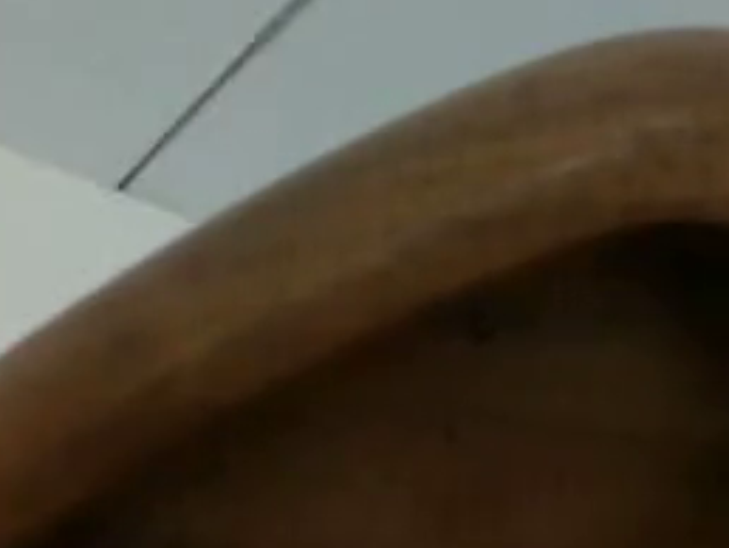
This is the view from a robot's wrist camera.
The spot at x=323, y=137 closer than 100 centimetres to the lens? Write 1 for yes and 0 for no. 1
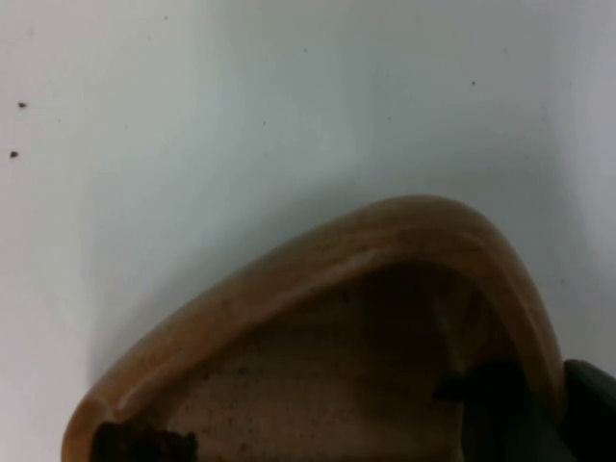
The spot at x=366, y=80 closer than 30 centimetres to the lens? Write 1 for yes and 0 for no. 1
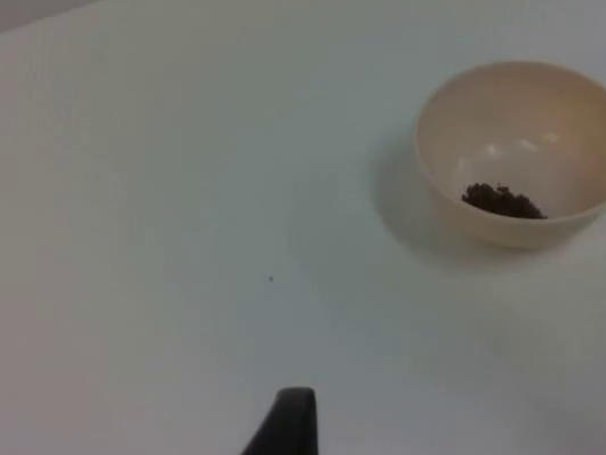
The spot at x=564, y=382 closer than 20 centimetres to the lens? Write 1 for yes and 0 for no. 0
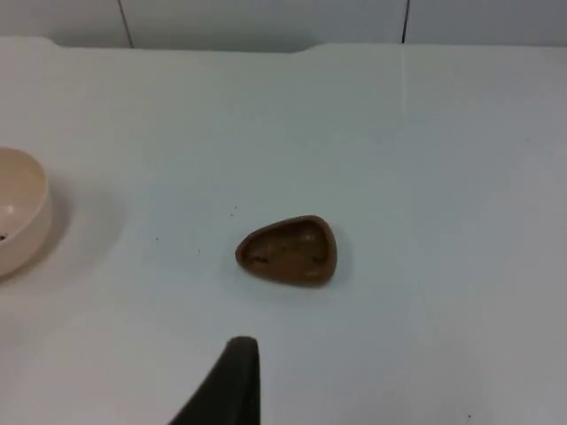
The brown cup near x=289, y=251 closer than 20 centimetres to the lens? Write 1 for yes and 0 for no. 0
